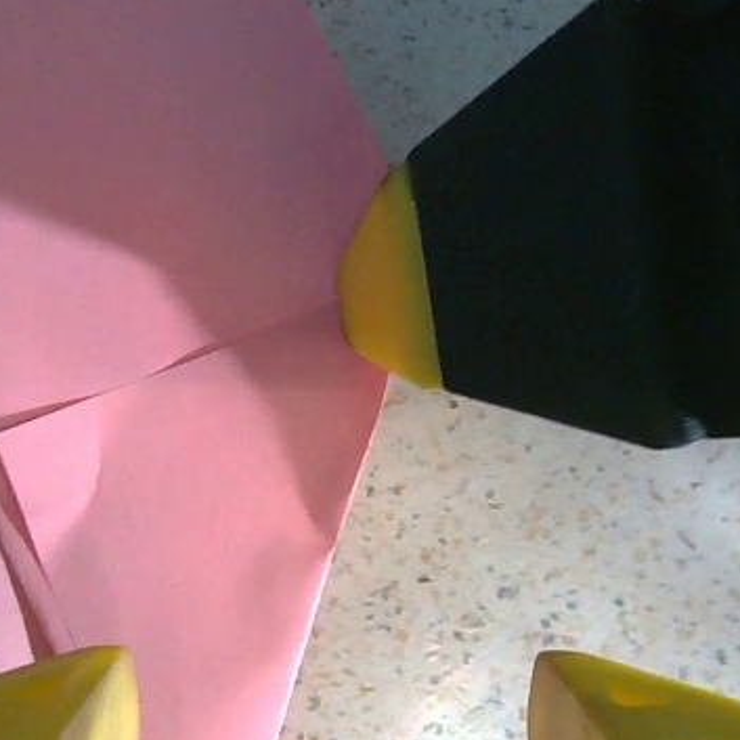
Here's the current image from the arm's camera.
Input: What lateral offset separates the paper at pixel (91, 122) from the gripper's fingertips?
Output: Left 5.1 centimetres
Input: After going 7 centimetres forward, am I still short of the paper at pixel (91, 122)?
Output: Yes
